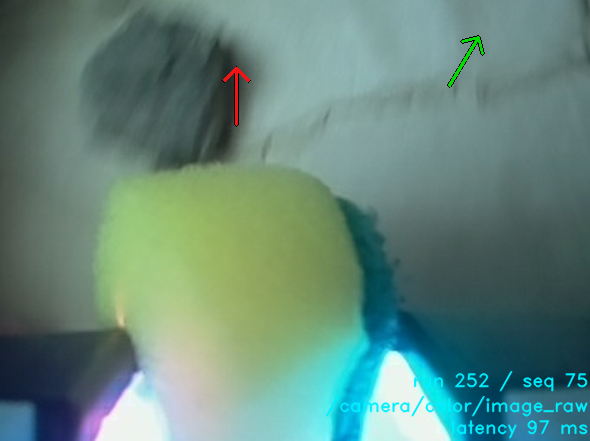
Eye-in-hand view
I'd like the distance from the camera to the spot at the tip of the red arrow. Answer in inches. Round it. Roughly 5 inches.
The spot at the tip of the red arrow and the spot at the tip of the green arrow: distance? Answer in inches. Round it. Roughly 2 inches.
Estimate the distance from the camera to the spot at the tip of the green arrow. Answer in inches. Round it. Roughly 5 inches.
